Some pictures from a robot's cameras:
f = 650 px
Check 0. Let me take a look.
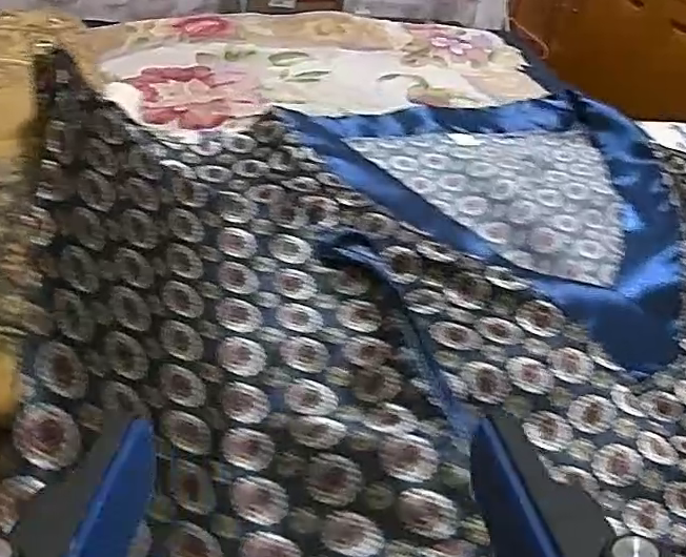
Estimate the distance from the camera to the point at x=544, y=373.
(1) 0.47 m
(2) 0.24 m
2
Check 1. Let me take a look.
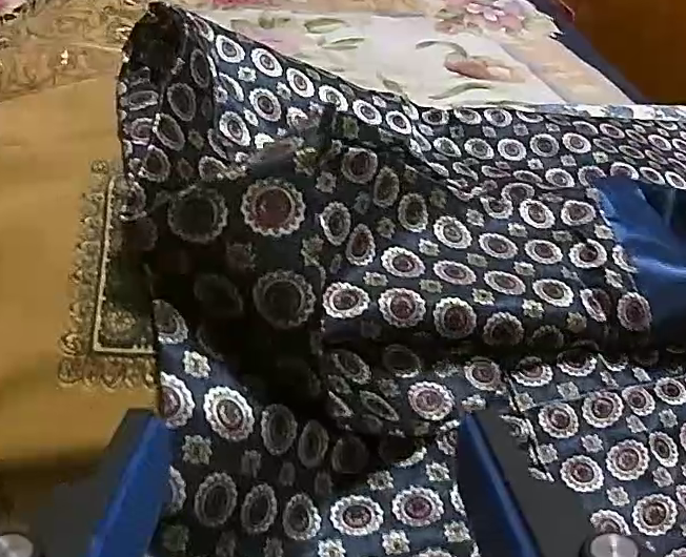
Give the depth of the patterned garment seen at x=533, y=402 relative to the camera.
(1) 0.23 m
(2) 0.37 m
1
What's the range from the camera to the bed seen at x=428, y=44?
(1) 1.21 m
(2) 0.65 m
1
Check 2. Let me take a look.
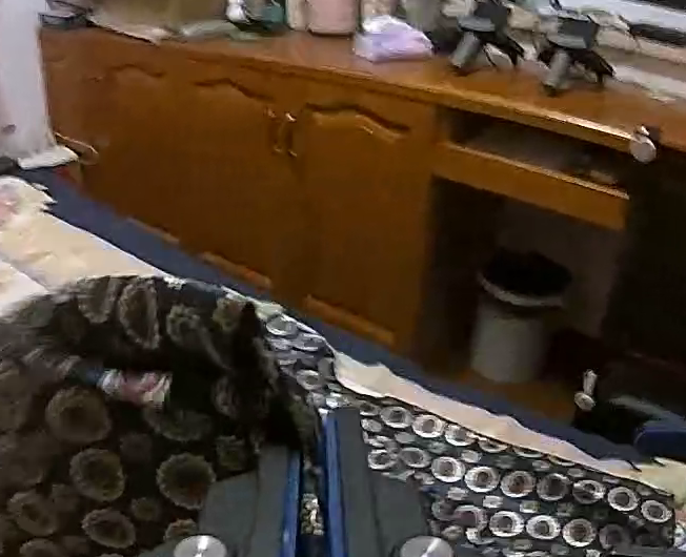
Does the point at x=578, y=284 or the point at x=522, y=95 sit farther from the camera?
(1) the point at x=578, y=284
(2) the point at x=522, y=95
1
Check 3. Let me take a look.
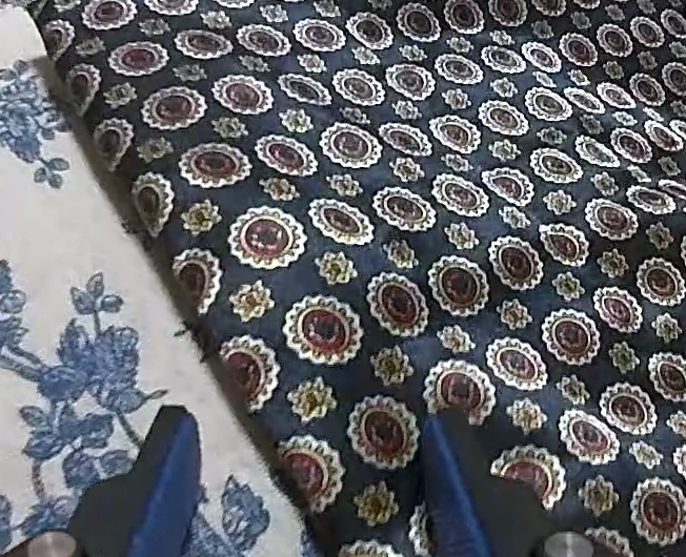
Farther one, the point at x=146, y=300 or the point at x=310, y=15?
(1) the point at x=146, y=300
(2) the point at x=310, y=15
2
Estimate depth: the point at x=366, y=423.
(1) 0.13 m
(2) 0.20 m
1
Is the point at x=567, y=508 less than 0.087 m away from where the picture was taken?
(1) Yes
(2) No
2
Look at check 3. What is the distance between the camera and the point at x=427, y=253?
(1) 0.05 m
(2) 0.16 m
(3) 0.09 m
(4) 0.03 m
2
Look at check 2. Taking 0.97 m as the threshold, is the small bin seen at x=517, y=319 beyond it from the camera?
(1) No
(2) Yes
2
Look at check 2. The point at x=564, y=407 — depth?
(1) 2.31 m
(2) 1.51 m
2
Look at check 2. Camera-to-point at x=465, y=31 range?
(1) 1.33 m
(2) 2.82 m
1
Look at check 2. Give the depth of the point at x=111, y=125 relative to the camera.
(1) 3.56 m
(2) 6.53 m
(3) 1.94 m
3
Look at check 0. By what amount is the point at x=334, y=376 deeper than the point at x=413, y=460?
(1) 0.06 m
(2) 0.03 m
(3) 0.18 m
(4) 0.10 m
2
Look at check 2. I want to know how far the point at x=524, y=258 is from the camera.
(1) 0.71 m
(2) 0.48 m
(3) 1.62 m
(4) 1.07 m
3
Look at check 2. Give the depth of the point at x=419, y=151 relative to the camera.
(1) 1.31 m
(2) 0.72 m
1
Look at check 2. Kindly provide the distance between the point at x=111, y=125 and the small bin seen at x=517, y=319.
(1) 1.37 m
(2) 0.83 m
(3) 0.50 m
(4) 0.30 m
1
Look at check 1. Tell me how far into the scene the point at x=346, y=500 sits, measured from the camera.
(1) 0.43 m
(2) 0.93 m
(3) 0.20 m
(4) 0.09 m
3
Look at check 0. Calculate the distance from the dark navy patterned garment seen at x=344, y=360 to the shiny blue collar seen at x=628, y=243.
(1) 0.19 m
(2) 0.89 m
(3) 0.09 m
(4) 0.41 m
1
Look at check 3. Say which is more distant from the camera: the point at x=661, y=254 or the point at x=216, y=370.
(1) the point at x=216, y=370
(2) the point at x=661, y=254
2
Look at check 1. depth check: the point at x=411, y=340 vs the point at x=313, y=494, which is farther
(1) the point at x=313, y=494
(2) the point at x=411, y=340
2
